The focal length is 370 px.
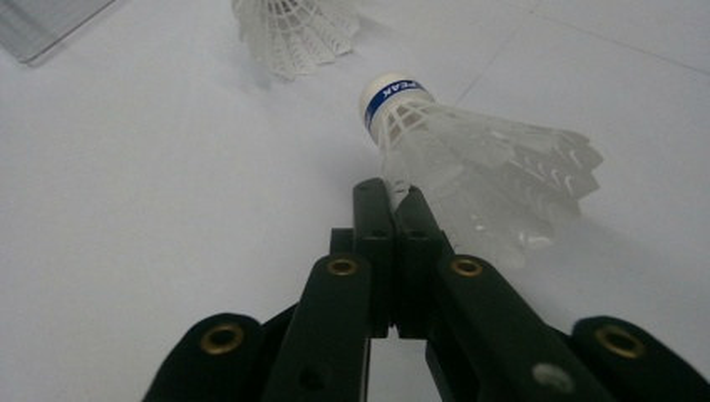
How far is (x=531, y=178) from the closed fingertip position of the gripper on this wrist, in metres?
0.06

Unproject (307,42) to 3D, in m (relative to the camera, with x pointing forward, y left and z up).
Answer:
(0.213, 0.028, 0.093)

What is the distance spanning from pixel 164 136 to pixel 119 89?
5.4cm

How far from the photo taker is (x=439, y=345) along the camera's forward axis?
73mm

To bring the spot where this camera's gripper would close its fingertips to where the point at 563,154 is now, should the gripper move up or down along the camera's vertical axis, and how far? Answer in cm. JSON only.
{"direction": "up", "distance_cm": 2.4}

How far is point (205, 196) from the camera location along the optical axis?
17.7 cm

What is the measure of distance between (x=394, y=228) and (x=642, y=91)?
0.533 feet

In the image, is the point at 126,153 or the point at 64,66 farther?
the point at 64,66

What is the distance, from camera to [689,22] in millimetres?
183

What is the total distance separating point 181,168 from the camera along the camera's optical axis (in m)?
0.19

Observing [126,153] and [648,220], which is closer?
[648,220]

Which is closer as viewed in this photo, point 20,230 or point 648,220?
point 648,220

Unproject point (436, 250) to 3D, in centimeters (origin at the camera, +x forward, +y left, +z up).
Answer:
(7.8, -1.7, -1.1)

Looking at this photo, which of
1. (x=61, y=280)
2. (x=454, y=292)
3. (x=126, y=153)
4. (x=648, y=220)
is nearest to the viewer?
(x=454, y=292)

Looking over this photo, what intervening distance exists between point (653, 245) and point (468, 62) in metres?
0.12

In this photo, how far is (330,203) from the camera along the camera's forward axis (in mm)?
166

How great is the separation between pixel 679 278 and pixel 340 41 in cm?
19.1

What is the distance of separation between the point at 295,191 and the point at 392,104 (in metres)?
0.07

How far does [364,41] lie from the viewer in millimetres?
207

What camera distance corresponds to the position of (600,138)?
16.3 centimetres

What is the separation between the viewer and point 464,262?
0.247ft

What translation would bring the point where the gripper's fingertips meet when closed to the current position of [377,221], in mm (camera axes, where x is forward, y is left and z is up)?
(-26, 3, 2)

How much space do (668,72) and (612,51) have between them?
2.7 centimetres

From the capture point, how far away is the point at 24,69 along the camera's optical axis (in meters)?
0.24

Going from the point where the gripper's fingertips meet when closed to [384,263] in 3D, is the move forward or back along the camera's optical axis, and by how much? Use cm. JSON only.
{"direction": "back", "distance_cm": 3.2}

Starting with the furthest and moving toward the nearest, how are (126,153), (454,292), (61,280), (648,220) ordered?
(126,153), (61,280), (648,220), (454,292)

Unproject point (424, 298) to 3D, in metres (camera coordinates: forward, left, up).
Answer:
(0.080, -0.015, -0.022)
